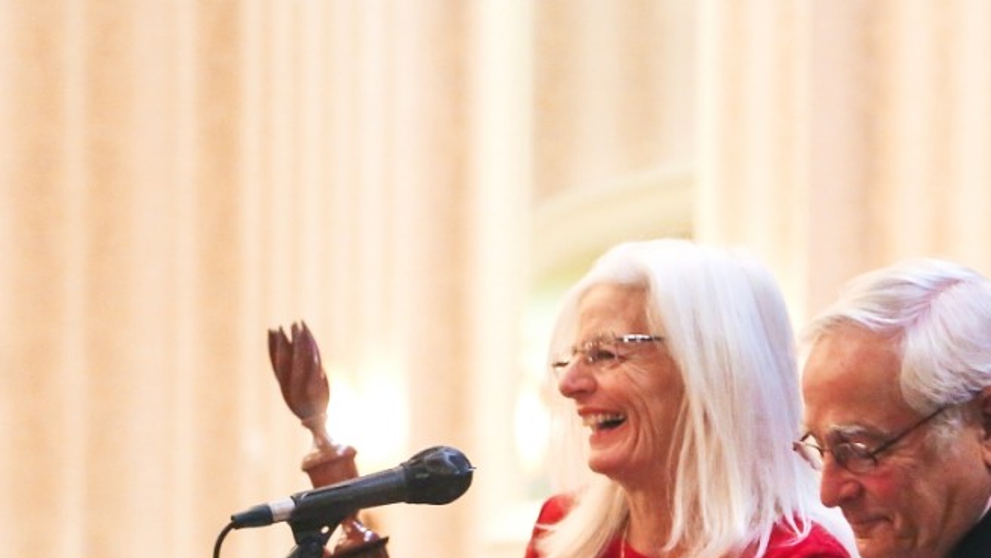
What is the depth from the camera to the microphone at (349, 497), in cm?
661.2
